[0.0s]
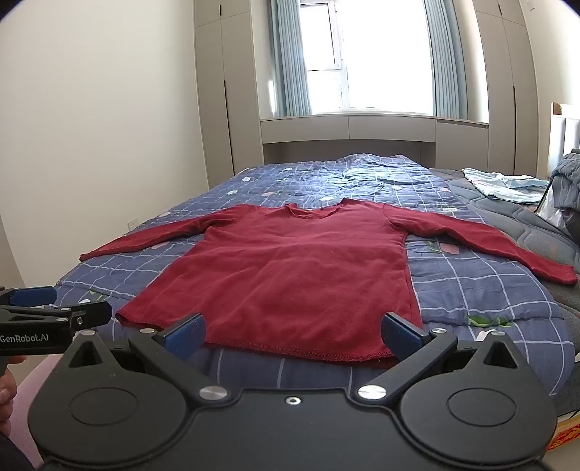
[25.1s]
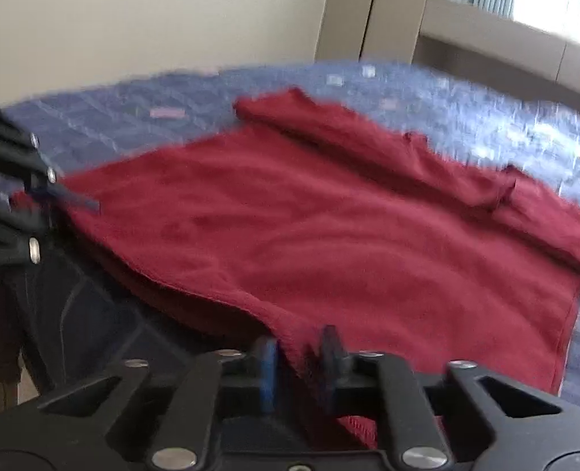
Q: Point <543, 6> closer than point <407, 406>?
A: no
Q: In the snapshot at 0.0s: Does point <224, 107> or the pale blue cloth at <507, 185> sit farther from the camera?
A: point <224, 107>
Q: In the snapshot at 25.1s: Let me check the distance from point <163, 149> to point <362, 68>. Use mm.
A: approx. 886 mm
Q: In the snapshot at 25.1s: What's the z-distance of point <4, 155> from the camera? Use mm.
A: approx. 216 mm
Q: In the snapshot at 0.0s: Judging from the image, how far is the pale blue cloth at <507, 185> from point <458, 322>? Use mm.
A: approx. 1149 mm
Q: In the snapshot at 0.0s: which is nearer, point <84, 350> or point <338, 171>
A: point <84, 350>
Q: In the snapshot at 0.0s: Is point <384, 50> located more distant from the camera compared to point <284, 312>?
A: yes
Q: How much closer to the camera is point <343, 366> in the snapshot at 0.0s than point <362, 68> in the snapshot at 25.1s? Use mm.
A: 888 mm
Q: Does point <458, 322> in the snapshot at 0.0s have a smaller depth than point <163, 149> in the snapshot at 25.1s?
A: yes
